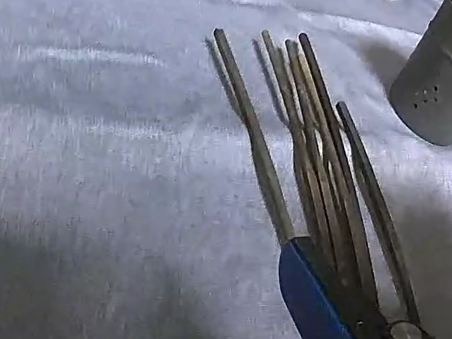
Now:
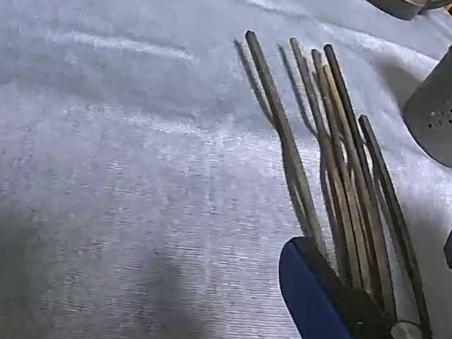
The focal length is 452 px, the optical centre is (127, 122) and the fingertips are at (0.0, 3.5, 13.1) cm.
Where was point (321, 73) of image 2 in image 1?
[294, 62]
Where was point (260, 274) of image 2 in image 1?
[228, 271]
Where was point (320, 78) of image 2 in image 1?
[293, 68]
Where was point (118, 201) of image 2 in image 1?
[82, 209]
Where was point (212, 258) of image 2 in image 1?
[179, 258]
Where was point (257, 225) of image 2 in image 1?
[224, 222]
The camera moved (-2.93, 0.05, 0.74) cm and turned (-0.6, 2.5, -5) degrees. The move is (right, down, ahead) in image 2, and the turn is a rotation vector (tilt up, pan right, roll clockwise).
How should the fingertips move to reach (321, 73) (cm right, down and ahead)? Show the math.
Same point in image 1: (294, 62)
Lens distortion: too large to triangulate
Estimated depth ≈ 29.9 cm
Right of the camera ≈ 13.8 cm
Down from the camera ≈ -3.5 cm
From the fingertips = (right, down, depth) − fingertips = (13.8, -3.5, 29.9) − (0.0, 3.5, 13.1) = (13.8, -7.0, 16.8) cm
Between the fingers? no
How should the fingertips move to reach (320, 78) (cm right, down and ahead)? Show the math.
Same point in image 1: (293, 68)
Lens distortion: too large to triangulate
Estimated depth ≈ 29.7 cm
Right of the camera ≈ 13.6 cm
Down from the camera ≈ -3.1 cm
From the fingertips = (right, down, depth) − fingertips = (13.6, -3.1, 29.7) − (0.0, 3.5, 13.1) = (13.6, -6.6, 16.6) cm
Between the fingers? no
